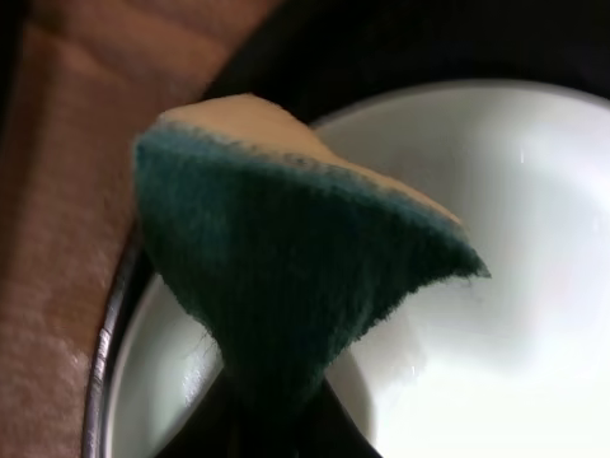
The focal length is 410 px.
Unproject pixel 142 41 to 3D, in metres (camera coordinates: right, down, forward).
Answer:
(-0.046, -0.053, 0.112)

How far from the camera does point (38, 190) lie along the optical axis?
112mm

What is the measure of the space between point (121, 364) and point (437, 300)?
94 millimetres

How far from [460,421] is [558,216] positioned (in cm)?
6.9

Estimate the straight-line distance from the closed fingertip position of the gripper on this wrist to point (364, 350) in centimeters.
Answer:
4.1

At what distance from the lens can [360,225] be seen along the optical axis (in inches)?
2.84

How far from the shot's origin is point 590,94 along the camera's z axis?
0.424 ft

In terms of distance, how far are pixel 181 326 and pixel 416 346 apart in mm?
71

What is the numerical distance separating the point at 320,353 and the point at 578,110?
4.18 inches

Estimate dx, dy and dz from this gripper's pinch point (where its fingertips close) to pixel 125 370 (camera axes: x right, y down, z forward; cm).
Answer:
(-4.1, 0.6, 1.7)

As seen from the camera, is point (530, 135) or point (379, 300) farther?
point (530, 135)

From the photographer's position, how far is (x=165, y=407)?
116mm

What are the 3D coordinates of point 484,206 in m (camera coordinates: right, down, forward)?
(0.052, -0.007, 0.126)

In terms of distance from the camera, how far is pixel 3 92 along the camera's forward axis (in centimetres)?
10.7

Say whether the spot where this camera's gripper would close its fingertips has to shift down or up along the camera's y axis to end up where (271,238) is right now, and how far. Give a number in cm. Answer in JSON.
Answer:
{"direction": "up", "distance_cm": 3.2}

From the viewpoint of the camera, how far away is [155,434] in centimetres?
11.7

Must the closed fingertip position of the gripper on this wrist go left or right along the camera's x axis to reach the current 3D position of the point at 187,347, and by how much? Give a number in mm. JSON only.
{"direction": "left", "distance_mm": 24}

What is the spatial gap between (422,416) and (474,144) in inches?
3.29

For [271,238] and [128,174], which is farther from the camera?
[128,174]

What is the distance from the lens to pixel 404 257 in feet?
0.245

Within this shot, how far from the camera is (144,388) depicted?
0.114 metres

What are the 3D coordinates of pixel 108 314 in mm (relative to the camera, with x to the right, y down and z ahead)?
(-57, 25, 116)

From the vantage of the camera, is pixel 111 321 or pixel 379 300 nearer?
pixel 379 300

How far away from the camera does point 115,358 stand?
0.113 m
